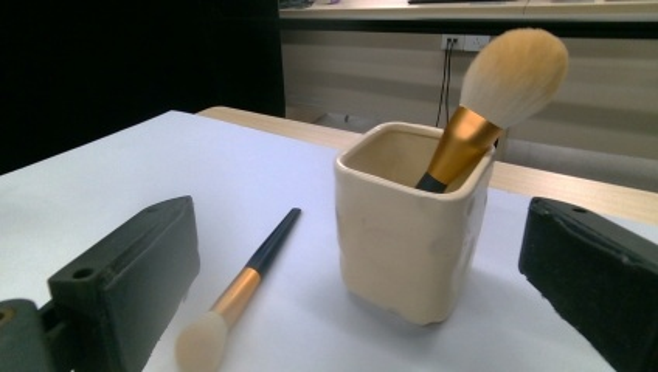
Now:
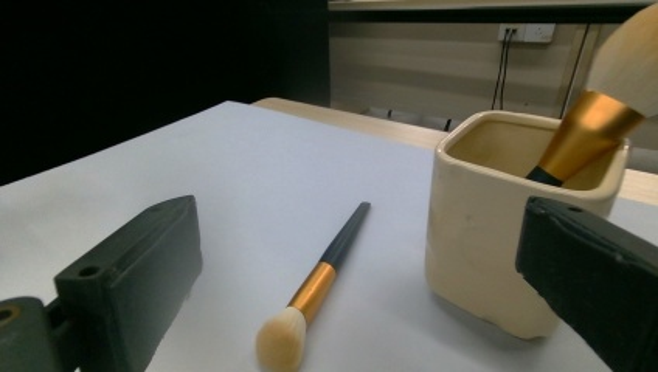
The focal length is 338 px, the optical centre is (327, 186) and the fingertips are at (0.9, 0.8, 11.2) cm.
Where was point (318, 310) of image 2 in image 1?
[241, 313]
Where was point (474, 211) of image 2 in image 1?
[367, 215]
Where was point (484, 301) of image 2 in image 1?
[387, 294]
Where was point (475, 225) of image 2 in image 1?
[370, 227]
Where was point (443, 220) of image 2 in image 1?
[346, 224]
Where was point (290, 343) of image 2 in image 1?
[207, 345]
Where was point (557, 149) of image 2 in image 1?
[440, 157]
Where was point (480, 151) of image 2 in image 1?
[384, 159]
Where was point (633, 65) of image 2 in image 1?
[486, 86]
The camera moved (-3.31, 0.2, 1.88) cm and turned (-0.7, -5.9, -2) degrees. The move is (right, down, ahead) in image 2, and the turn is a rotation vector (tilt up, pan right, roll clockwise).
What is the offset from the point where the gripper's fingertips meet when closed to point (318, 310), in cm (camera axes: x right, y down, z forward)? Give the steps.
Same point in image 1: (241, 313)
Lens distortion: small
Corrected for the turn = (241, 313) rotated by (0.7, 5.9, 2) degrees = (273, 303)
Shift in x = 273 - 318 = -45 px
Pixels from centre = 273 - 327 = -54 px
Depth = (focal length × move right - pixels from centre × move ahead) / shift = (338 × (-3.31) - (-54) × 1.88) / (-45) = (-1118.78 - (-101.52)) / (-45) = -1017.26 / (-45) = 22.6 cm
Right of the camera = (x - centre x) × depth / focal length = (318 - 327) × 22.6 / 338 = -0.6 cm
Down from the camera = (y - centre y) × depth / focal length = (310 - 186) × 22.6 / 338 = 8.3 cm
Offset = (right, down, depth) - fingertips = (-0.6, 8.3, 22.6) - (0.9, 0.8, 11.2) = (-1.5, 7.5, 11.4) cm
Would the fingertips close on that exact spot? no
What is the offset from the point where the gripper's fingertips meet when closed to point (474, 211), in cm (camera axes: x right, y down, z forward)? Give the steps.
Same point in image 1: (367, 215)
Lens distortion: small
Corrected for the turn = (367, 215) rotated by (0.7, 5.9, 2) degrees = (402, 213)
Shift in x = 402 - 474 = -72 px
Pixels from centre = 402 - 327 = 75 px
Depth = (focal length × move right - pixels from centre × move ahead) / shift = (338 × (-3.31) - 75 × 1.88) / (-72) = (-1118.78 - 141) / (-72) = -1259.78 / (-72) = 17.5 cm
Right of the camera = (x - centre x) × depth / focal length = (474 - 327) × 17.5 / 338 = 7.6 cm
Down from the camera = (y - centre y) × depth / focal length = (211 - 186) × 17.5 / 338 = 1.3 cm
Offset = (right, down, depth) - fingertips = (7.6, 1.3, 17.5) - (0.9, 0.8, 11.2) = (6.7, 0.5, 6.3) cm
Would the fingertips close on that exact spot? no
